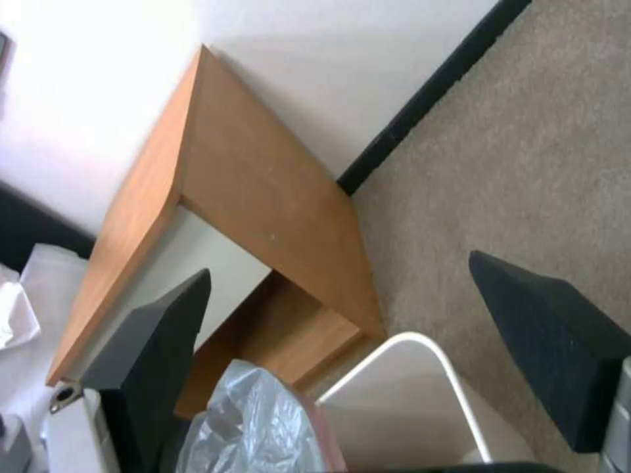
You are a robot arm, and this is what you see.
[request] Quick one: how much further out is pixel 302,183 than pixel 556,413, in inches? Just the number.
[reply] 21.6
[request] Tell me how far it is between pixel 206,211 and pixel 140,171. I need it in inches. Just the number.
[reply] 10.3
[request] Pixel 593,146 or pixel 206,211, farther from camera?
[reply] pixel 593,146
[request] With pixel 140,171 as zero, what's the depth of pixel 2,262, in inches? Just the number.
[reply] 3.3
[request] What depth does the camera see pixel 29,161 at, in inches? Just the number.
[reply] 25.6
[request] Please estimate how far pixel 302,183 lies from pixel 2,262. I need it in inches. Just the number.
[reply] 24.5
